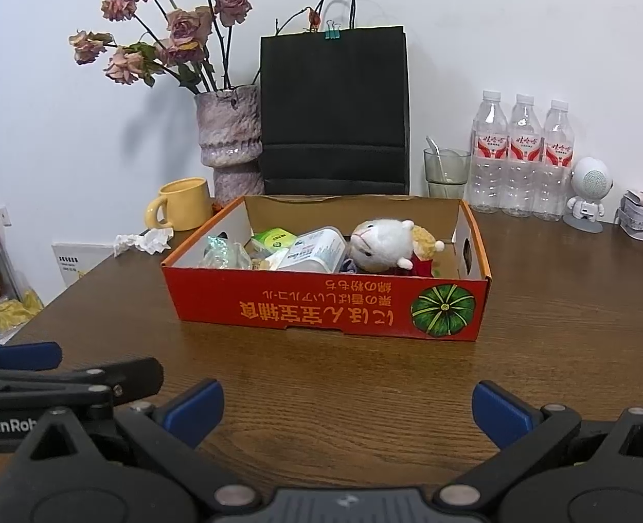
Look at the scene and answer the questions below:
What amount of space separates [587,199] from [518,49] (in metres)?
0.304

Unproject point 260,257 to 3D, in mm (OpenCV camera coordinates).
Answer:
(-89, -7, 550)

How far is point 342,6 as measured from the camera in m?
0.612

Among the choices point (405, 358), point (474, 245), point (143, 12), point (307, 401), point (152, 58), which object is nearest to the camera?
point (307, 401)

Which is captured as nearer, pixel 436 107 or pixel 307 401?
pixel 307 401

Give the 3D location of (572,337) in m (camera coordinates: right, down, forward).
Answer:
(0.264, 0.077, 0.336)

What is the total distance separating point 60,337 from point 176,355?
0.194 meters

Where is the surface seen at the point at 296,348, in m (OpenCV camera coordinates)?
(-0.025, 0.084, 0.365)

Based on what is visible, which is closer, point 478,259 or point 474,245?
point 478,259

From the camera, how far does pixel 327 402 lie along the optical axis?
0.981 ft

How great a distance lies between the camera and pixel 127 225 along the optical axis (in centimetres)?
102.2

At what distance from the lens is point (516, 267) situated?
47.6 centimetres

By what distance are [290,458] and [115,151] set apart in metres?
0.971

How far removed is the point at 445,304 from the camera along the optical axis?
333mm

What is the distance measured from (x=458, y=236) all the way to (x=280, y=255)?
9.70 inches

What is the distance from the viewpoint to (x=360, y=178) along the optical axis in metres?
0.642

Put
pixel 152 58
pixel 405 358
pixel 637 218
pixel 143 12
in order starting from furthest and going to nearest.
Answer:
pixel 143 12, pixel 152 58, pixel 637 218, pixel 405 358

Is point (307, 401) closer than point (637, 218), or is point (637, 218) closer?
point (307, 401)

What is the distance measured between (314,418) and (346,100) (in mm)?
500

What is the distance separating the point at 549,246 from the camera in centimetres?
53.0

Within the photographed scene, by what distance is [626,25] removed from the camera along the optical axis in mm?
439

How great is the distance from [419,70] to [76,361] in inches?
27.78

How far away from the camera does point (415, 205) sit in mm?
528
